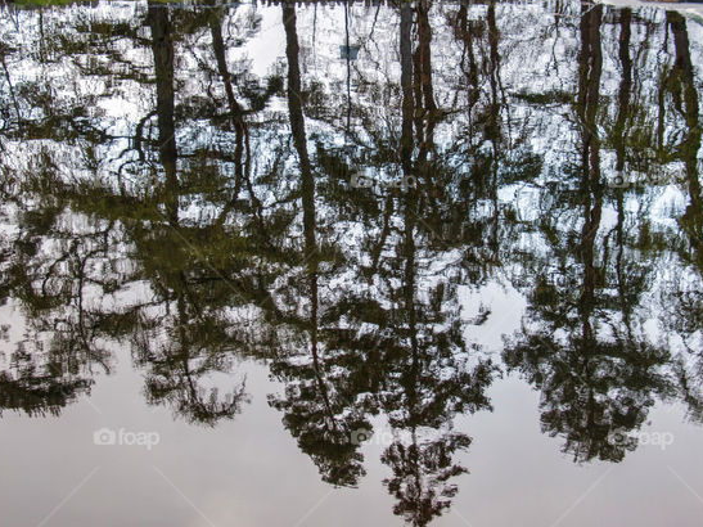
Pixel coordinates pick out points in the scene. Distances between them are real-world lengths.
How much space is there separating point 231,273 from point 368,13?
19.9 ft

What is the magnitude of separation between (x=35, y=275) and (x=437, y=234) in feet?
7.90

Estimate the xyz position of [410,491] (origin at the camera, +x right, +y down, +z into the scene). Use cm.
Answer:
(25, 97, 508)

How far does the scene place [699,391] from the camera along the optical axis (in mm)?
5685

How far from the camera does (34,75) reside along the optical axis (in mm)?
10287

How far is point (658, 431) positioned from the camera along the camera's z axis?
17.8ft

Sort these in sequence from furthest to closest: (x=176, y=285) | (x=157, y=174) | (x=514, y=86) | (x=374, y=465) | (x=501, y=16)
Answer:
(x=501, y=16) > (x=514, y=86) > (x=157, y=174) > (x=176, y=285) > (x=374, y=465)

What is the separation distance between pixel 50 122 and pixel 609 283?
469cm

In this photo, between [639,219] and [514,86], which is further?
[514,86]

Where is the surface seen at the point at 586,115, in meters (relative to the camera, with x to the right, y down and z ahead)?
(1.86, -1.17, 9.27)

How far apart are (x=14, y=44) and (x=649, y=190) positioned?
643cm

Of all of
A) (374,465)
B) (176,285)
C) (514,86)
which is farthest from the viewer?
(514,86)

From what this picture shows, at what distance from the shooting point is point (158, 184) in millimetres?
8085

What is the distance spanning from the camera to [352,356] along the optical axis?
6.00m

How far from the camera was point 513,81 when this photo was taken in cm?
1009

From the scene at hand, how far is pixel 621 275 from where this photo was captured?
22.2 feet

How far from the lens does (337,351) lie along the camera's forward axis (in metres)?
6.05

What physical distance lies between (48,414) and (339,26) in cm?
699

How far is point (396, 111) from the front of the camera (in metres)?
9.43

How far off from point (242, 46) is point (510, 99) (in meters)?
2.80

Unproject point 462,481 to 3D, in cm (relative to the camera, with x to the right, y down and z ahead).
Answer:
(48, 94, 517)

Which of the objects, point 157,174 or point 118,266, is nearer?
point 118,266

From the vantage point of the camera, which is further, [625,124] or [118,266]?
[625,124]
